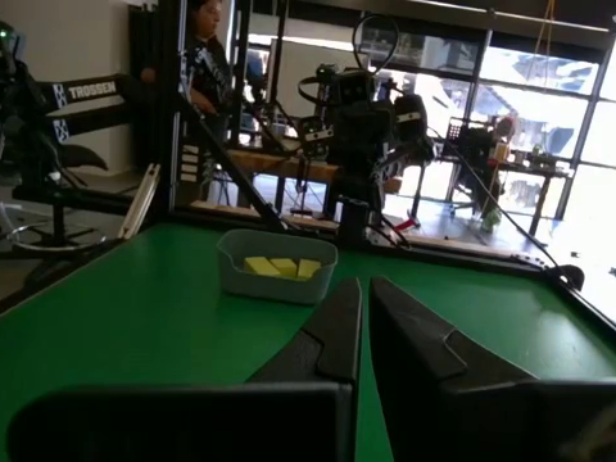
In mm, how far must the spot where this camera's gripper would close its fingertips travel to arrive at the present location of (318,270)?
404

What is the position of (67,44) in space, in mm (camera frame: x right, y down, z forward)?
(-1925, -1500, 3462)

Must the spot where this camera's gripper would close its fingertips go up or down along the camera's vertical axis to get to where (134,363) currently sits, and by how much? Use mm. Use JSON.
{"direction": "down", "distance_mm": 101}

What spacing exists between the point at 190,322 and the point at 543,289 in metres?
0.585

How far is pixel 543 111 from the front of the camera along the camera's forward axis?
12.662 feet

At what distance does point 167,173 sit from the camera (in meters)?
0.758

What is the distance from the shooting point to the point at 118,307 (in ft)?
1.564

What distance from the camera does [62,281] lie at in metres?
0.518

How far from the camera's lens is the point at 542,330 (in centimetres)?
55.2

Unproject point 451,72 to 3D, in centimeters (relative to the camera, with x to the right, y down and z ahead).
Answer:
(135.9, -150.3, 389.0)

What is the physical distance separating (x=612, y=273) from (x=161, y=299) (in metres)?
4.202

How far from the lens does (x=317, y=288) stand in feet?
1.717

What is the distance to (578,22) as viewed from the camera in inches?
144.61

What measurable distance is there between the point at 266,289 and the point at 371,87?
0.335 meters

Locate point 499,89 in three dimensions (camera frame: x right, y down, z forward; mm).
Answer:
(1834, -1355, 3885)

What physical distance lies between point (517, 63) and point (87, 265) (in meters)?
4.285

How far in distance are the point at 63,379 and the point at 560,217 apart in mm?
4478

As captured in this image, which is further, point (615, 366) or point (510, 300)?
point (510, 300)

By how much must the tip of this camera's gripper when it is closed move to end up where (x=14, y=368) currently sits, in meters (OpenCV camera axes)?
(-0.260, 0.096, 0.253)

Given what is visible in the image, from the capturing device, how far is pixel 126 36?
3.695 meters

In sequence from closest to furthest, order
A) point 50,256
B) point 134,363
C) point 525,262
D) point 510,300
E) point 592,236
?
point 134,363 → point 510,300 → point 525,262 → point 50,256 → point 592,236

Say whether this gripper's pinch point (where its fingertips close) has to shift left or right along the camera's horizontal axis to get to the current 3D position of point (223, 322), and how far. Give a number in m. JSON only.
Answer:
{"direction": "left", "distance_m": 0.110}

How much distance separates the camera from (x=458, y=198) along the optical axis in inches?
148.12

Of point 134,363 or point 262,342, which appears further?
point 262,342

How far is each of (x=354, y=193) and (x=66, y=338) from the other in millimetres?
484

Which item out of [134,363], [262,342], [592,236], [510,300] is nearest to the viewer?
[134,363]

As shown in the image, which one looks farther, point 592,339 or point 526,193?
point 526,193
